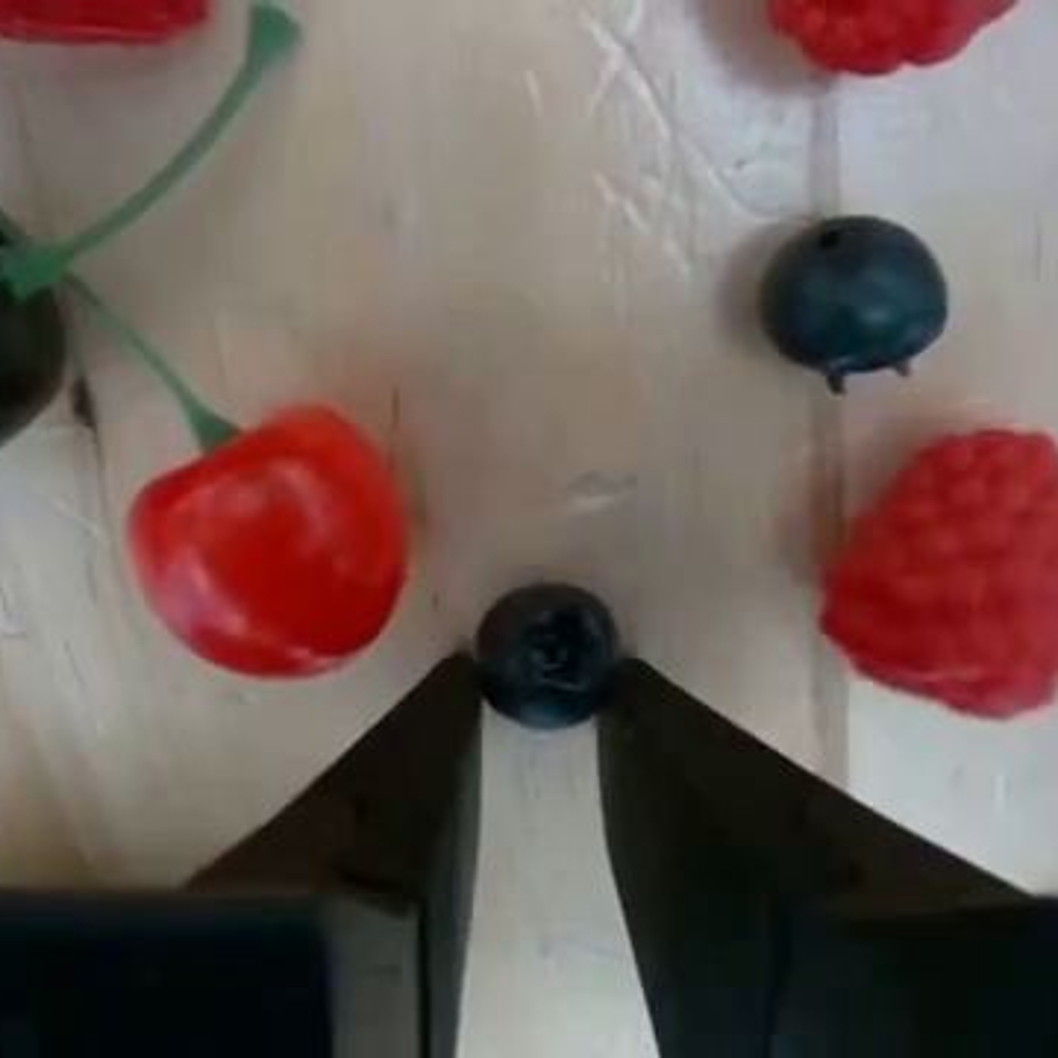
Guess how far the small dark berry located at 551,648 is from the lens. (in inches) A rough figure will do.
The camera is 4 in from the small dark berry located at 551,648.
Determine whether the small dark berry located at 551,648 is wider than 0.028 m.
No
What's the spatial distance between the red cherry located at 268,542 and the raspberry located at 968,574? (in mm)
~62 mm
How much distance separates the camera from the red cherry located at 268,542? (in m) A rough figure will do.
The red cherry located at 268,542 sits about 0.08 m away.
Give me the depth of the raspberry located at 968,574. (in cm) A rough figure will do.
9 cm or so.
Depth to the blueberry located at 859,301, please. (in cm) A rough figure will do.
It's 8 cm away.
